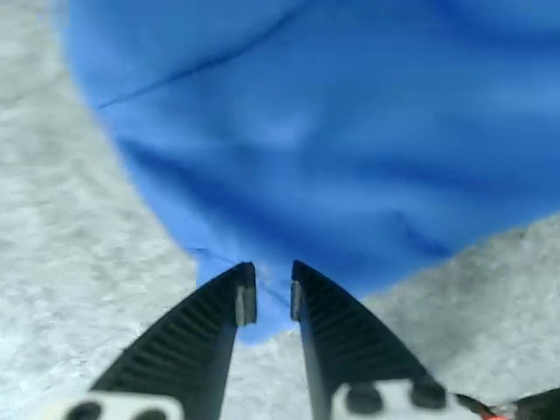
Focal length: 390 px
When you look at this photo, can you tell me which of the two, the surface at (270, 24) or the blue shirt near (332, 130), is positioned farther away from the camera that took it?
The blue shirt near (332, 130)
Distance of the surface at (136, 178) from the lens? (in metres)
Approx. 0.152 m
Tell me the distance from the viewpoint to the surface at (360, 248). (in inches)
Approx. 7.1 in
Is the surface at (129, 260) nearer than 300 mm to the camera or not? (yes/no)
Yes
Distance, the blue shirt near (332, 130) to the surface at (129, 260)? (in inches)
Approx. 4.1 in
